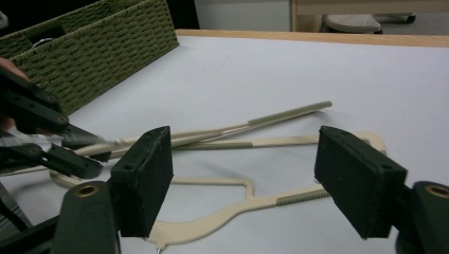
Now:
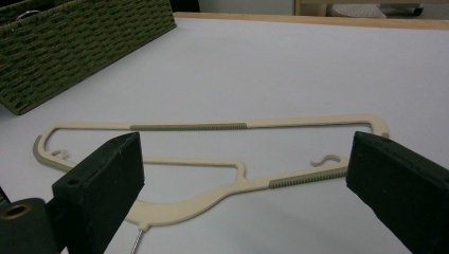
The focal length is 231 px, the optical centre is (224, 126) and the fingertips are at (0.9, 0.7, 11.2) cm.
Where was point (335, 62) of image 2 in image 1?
[333, 80]
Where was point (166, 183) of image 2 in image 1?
[181, 202]
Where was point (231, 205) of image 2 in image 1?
[242, 223]
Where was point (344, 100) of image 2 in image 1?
[343, 117]
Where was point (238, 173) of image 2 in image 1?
[247, 191]
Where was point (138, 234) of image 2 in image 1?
[156, 252]
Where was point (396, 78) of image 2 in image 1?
[391, 96]
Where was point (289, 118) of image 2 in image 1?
[292, 136]
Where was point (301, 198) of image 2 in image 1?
[307, 214]
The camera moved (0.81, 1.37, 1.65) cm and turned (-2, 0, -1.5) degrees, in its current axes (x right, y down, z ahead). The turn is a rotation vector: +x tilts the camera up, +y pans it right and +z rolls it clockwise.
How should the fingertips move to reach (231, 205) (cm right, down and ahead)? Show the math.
In image 1: (242, 223)
Lens distortion: small
With the camera's turn undone = (242, 223) rotated by (2, 0, 1.5) degrees = (239, 214)
Disparity in y = 214 − 205 = 9 px, too small to triangulate
Depth by eye ≈ 18.9 cm
Right of the camera = (x − centre x) × depth ÷ focal length = (231 − 224) × 18.9 ÷ 231 = 0.6 cm
Down from the camera = (y − centre y) × depth ÷ focal length = (205 − 126) × 18.9 ÷ 231 = 6.5 cm
Offset = (right, down, depth) − fingertips = (0.6, 6.5, 18.9) − (0.9, 0.7, 11.2) = (-0.3, 5.8, 7.7) cm
Between the fingers? no
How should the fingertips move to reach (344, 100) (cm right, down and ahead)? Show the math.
In image 1: (343, 117)
Lens distortion: small, but the shift is too small to rely on once the turn is undone
Depth by eye ≈ 25.9 cm
Right of the camera ≈ 13.6 cm
Down from the camera ≈ -3.0 cm
Offset = (right, down, depth) − fingertips = (13.6, -3.0, 25.9) − (0.9, 0.7, 11.2) = (12.7, -3.7, 14.7) cm
Between the fingers? no
